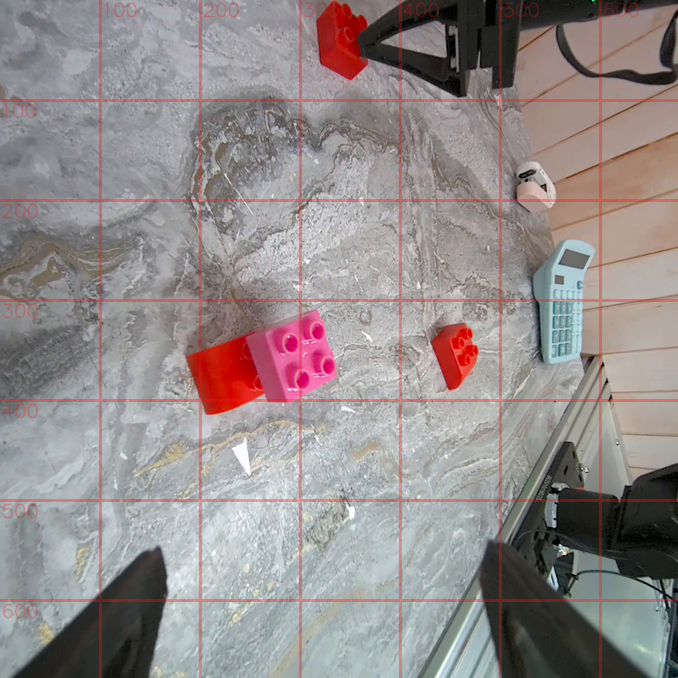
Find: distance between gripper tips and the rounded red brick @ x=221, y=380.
11.4 cm away.

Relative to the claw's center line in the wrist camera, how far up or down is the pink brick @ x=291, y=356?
Should be 0.7 cm up.

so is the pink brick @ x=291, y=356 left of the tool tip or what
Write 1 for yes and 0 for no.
1

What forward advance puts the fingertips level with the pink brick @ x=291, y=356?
That'd be 8.8 cm.

